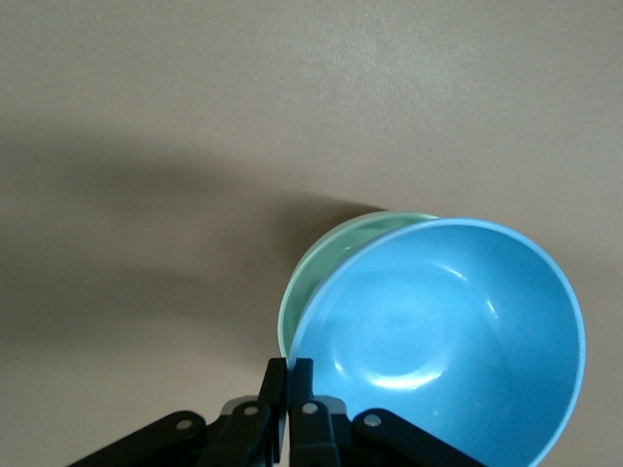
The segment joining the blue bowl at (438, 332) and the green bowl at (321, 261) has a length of 0.07 m.
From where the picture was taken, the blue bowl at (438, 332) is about 0.19 m away.
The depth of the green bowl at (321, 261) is 0.22 m.
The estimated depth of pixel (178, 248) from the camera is 0.24 m.
